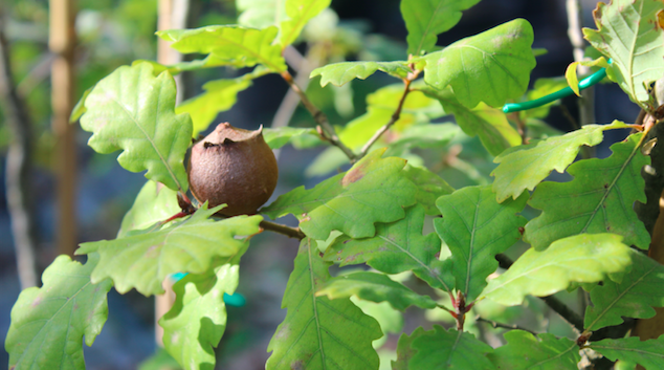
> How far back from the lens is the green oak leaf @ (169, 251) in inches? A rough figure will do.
6 inches
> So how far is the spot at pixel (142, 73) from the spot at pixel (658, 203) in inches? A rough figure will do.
7 inches
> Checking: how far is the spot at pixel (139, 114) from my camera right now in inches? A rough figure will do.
8 inches
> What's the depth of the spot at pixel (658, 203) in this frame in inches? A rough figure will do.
8 inches
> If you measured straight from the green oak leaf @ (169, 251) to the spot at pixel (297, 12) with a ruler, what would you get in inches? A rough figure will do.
5 inches
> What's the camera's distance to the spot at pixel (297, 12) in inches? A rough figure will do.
9 inches
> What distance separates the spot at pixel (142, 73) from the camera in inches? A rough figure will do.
8 inches
